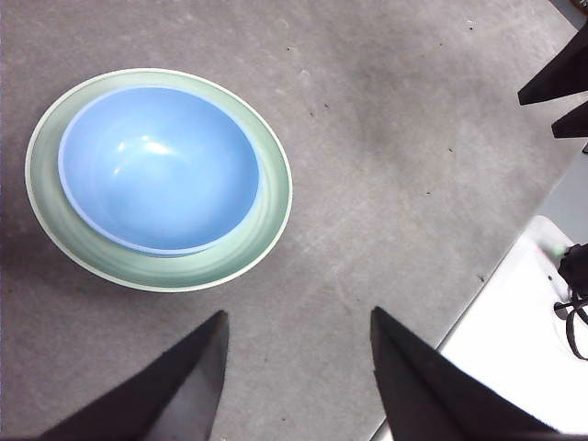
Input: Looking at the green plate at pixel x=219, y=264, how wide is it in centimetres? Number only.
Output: 19.7
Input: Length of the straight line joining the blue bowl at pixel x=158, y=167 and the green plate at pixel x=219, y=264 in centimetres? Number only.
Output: 9.8
